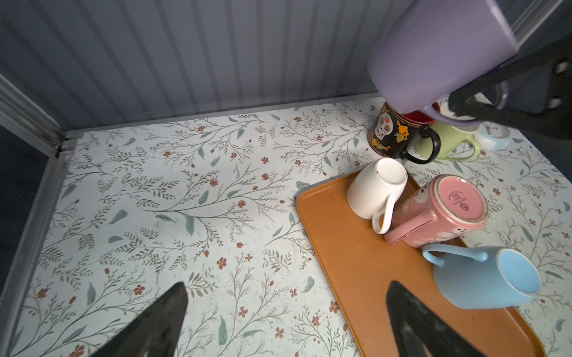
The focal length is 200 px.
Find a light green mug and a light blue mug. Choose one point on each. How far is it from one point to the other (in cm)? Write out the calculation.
Light green mug: at (453, 135), depth ≈ 40.5 cm
Light blue mug: at (483, 277), depth ≈ 27.9 cm
Gap across the image ≈ 21.9 cm
Depth gap = 40.5 - 27.9 = 12.6 cm
Straight-line distance = √(gap across the image² + depth gap²) = √(21.9² + 12.6²) = 25.3 cm
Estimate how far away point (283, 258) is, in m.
0.355
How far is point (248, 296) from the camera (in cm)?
32.2
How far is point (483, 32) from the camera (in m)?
0.144
